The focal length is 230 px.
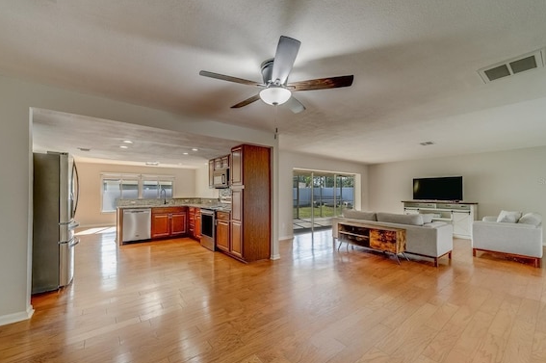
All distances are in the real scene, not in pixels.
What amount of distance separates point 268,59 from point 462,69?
1.83 meters

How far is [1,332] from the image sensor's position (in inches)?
79.9

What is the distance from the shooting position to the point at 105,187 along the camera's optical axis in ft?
25.8

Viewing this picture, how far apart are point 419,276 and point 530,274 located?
1746 millimetres

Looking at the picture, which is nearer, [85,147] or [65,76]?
[65,76]

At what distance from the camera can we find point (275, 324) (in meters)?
2.26

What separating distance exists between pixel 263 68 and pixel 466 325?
3.08 meters

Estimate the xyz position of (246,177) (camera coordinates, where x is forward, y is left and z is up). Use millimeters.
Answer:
(4257, 508, 71)

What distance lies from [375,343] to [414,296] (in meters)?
1.27

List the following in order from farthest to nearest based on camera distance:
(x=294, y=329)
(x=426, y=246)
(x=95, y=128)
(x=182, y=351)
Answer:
(x=426, y=246)
(x=95, y=128)
(x=294, y=329)
(x=182, y=351)

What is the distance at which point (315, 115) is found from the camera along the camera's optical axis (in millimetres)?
3434

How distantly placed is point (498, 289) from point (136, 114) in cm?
527

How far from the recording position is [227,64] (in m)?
2.04

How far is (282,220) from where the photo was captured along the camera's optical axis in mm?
6462

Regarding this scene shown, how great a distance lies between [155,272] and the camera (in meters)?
3.61

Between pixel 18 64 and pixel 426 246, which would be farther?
pixel 426 246

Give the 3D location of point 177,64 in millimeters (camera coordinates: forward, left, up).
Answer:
(2026, 851, 1042)

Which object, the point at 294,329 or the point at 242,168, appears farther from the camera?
the point at 242,168

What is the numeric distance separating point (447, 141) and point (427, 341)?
15.2 feet

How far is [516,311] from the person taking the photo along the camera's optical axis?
8.52ft

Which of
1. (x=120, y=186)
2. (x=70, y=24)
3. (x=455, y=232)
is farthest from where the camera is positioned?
(x=120, y=186)

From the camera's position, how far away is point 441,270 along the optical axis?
13.0ft

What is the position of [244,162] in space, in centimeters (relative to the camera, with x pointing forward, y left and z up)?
(423, 54, 35)
